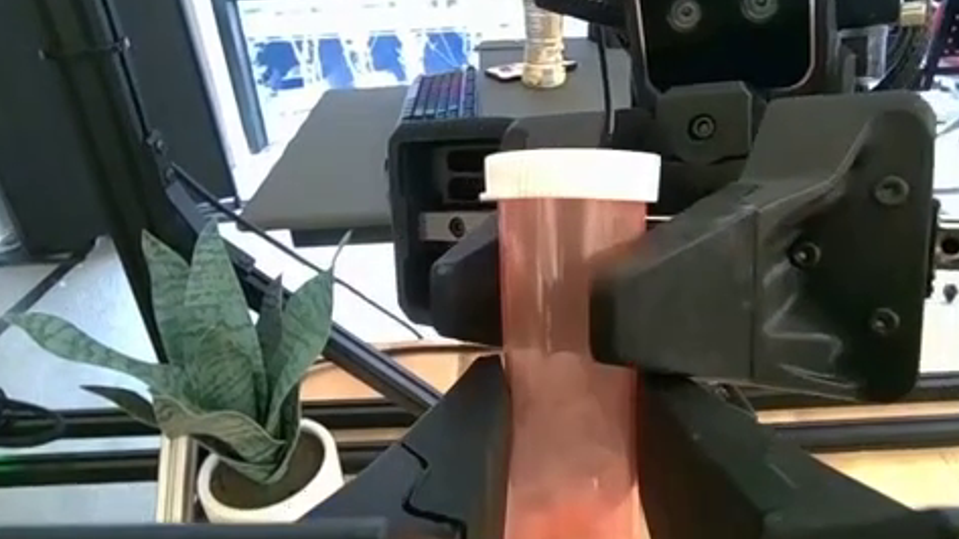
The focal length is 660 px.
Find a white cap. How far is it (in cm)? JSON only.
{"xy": [528, 173], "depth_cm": 9.5}
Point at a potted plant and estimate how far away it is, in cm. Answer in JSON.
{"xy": [226, 386], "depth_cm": 40.4}
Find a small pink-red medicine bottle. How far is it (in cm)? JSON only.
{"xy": [572, 197], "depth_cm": 9.4}
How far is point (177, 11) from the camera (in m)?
2.792
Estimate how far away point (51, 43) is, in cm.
37.8
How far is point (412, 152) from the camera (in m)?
0.205
